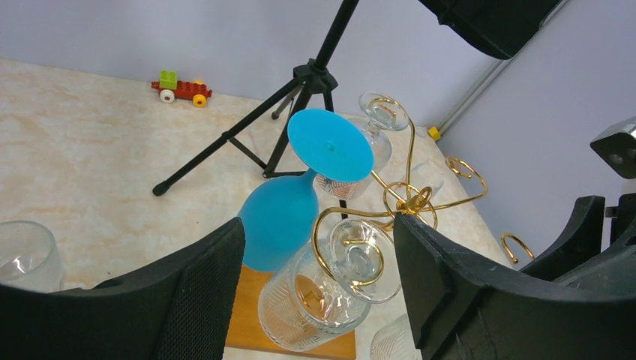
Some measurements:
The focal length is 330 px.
### If a sensor reports each object's distance from the lens in meters, which reading would be higher, the blue goblet at x=328, y=142 or the tripod at x=312, y=82?
the tripod

### A robot reported the blue goblet at x=328, y=142 as the less distant object compared with the tripod at x=312, y=82. Was that report accurate?
yes

